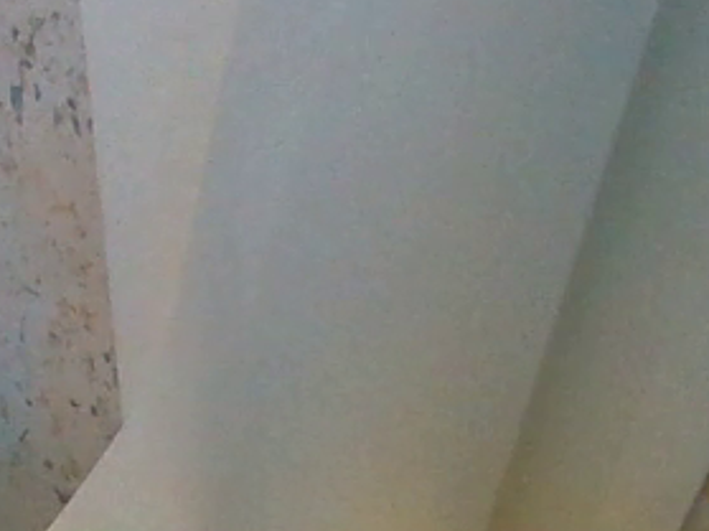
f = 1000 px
<question>What's the z-distance of the surface at (659, 438) from the camera?</question>
<answer>77 millimetres</answer>
<question>The surface at (324, 19) — depth?</question>
<answer>88 millimetres</answer>
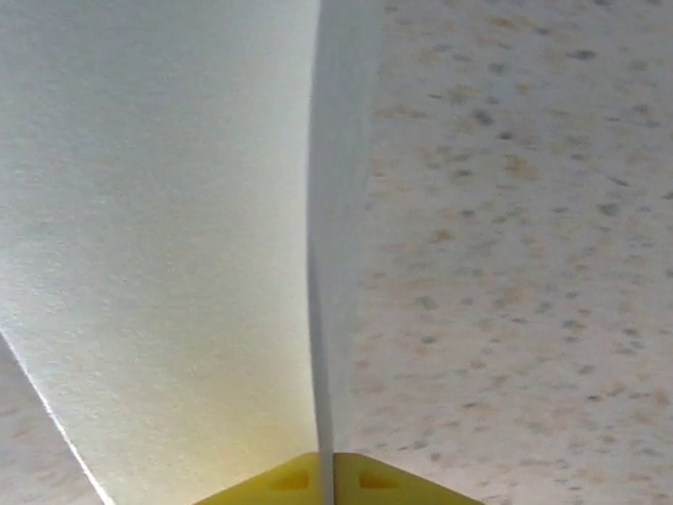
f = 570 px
<question>What's the z-distance of the surface at (168, 434) from the camera?</question>
<answer>103 millimetres</answer>
<question>The surface at (34, 483) — depth?</question>
<answer>197 millimetres</answer>
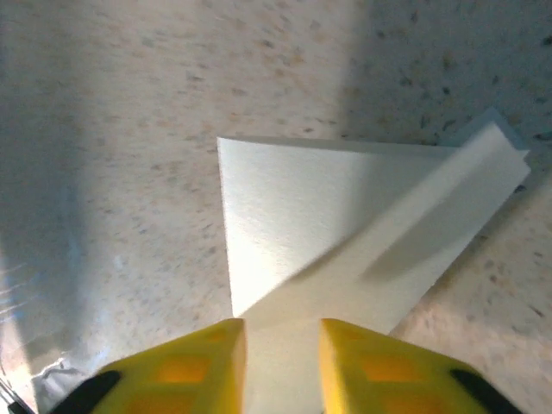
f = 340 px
<question>What's the z-distance of the surface at (145, 43) from the camera?</question>
<answer>137 millimetres</answer>
<question>The surface at (173, 392) — depth?</question>
<answer>59 millimetres</answer>
